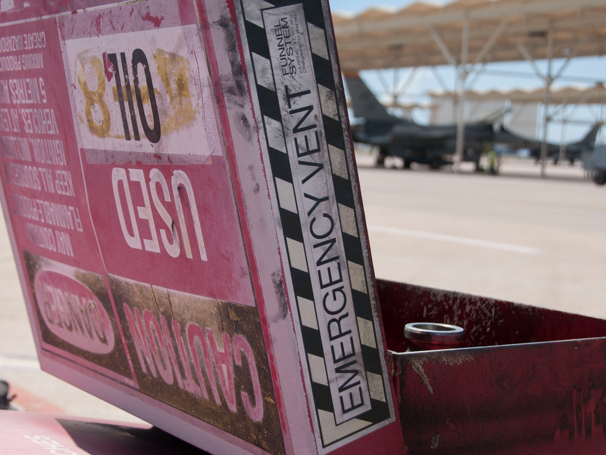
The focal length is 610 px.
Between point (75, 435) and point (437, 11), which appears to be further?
point (437, 11)

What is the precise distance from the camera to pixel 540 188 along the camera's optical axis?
20092mm

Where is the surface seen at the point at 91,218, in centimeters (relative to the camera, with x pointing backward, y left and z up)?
(-139, 49, 2)

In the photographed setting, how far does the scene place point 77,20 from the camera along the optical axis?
1231 millimetres

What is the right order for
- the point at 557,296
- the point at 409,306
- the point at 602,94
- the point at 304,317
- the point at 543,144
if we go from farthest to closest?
the point at 602,94
the point at 543,144
the point at 557,296
the point at 409,306
the point at 304,317

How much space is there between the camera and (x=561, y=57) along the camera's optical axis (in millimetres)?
37655

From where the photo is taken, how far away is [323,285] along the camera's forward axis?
3.44 ft

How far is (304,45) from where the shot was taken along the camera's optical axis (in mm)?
983

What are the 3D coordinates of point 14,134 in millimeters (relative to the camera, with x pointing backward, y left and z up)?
(-1575, 755, 243)

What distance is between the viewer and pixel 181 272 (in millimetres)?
1197

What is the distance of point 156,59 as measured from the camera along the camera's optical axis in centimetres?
108

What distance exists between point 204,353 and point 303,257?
13.8 inches

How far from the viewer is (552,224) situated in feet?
35.0

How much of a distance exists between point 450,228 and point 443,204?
11.9 feet

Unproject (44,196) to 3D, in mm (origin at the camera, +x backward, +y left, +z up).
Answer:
(-1528, 655, 78)

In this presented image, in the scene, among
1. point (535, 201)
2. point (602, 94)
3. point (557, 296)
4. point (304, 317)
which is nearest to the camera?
point (304, 317)

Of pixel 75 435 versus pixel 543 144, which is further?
pixel 543 144

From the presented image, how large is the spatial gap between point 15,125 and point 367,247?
1.02 m

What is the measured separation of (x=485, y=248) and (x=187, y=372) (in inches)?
286

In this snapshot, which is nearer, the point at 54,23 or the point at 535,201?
the point at 54,23

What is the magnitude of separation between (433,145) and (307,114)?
31819mm

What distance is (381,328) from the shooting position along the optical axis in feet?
3.76

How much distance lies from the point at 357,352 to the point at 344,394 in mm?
76
